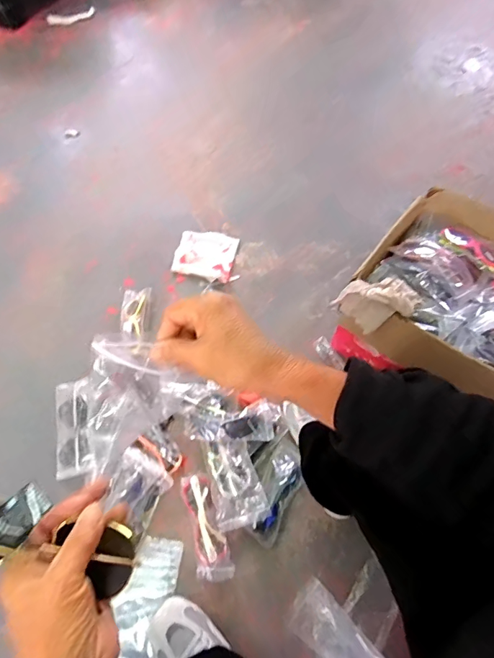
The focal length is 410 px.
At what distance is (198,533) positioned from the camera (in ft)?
2.370

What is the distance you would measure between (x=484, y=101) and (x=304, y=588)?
152.5 cm

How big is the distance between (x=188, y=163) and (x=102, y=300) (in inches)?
19.44

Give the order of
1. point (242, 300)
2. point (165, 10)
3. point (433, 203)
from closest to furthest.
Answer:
point (433, 203) < point (242, 300) < point (165, 10)

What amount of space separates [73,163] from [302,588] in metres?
1.233

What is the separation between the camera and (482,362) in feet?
2.118

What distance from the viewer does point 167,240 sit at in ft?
3.496

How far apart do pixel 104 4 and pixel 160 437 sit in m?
1.847

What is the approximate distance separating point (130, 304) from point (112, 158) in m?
0.551

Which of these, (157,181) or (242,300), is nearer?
(242,300)

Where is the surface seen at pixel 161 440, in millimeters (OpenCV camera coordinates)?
(-163, 212, 781)

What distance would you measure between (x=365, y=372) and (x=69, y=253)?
0.947 metres

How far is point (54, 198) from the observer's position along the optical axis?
3.769ft

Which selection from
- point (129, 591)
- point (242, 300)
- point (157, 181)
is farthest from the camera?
point (157, 181)

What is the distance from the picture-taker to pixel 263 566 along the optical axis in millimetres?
712

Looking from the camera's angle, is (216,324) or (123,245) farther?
(123,245)

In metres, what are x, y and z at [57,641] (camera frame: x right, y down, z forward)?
(-0.109, 0.180, 0.236)

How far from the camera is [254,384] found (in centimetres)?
30.6

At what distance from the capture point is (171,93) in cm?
141.1

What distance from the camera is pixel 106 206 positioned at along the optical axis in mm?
1144

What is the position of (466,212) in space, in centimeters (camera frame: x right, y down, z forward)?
(43.0, -22.7, 80.0)

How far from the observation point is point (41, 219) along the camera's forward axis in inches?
43.74

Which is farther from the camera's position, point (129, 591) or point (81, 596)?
point (129, 591)
